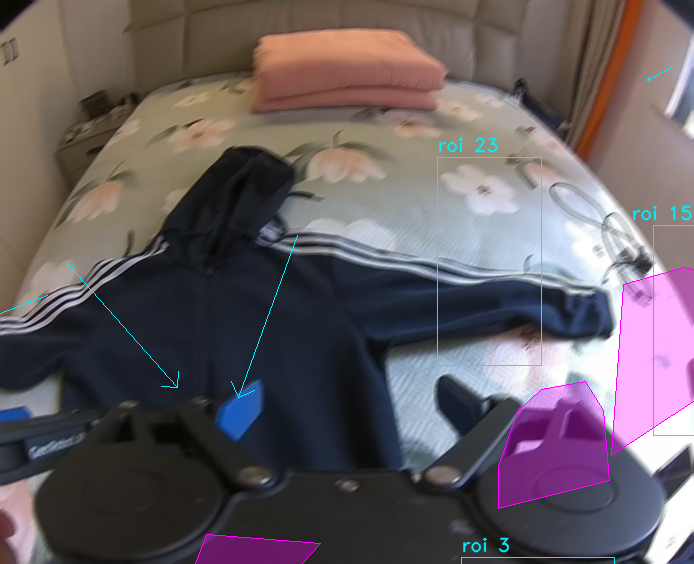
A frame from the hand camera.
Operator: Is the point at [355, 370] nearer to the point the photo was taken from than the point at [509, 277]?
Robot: Yes.
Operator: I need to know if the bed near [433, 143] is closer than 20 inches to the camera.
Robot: No.
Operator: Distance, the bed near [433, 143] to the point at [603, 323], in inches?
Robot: Approximately 25.2 inches.
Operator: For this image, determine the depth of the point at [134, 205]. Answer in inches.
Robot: Approximately 23.0 inches.
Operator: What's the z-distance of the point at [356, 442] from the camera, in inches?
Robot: Approximately 13.7 inches.
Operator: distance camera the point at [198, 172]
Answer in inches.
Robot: Approximately 26.2 inches.
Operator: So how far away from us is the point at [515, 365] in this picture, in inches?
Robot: Approximately 17.1 inches.
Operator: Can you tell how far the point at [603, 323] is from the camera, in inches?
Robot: Approximately 18.4 inches.
